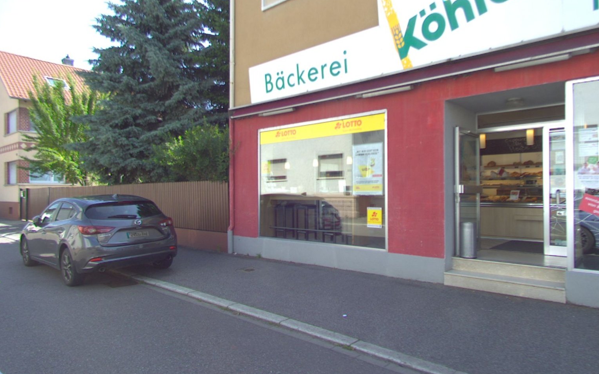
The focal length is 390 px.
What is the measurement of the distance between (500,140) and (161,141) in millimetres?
8802

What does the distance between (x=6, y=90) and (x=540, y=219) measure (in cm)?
2524

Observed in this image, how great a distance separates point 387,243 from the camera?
281 inches

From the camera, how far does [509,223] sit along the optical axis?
7.82 m

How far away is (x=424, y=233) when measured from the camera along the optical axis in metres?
5.90

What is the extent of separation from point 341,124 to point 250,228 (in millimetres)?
3118

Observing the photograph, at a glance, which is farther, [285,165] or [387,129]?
[285,165]

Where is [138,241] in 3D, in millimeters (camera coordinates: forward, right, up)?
(6672, -2710, -890)

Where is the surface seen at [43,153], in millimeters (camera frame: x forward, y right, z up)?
(18800, -12063, 1544)

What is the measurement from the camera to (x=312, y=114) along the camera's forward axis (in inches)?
291

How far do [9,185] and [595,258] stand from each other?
27.6 meters

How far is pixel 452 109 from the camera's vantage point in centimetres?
585

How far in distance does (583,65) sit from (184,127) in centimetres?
923

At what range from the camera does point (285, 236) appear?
27.5 ft

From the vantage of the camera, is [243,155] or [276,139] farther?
[243,155]

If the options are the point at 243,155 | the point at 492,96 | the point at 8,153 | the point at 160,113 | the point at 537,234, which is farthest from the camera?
the point at 8,153

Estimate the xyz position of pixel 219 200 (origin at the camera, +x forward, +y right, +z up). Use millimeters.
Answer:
(9311, -1889, -306)

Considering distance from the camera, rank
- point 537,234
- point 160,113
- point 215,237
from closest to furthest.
point 537,234 → point 215,237 → point 160,113

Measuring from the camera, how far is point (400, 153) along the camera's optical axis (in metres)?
6.17

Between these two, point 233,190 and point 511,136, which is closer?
point 233,190

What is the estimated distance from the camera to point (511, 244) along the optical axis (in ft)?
22.6

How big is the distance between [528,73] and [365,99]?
245 cm

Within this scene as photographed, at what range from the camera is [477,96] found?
18.8ft
